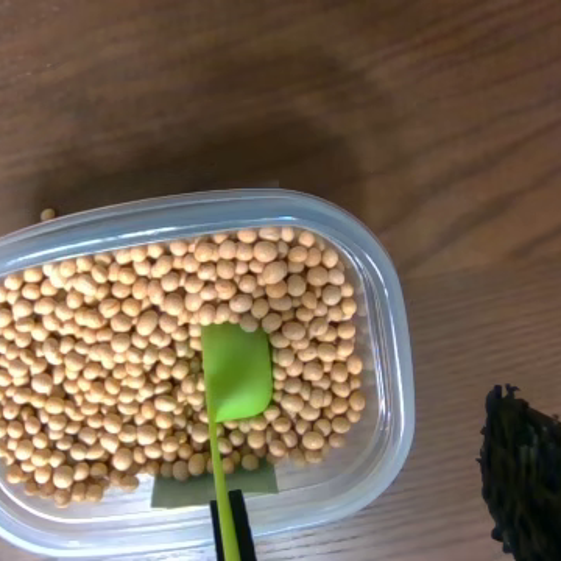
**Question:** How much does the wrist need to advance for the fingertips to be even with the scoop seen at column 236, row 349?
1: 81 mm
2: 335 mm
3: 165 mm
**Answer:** 1

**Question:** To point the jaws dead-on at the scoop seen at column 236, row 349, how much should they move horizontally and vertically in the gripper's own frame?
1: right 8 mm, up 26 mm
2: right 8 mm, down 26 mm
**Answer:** 2

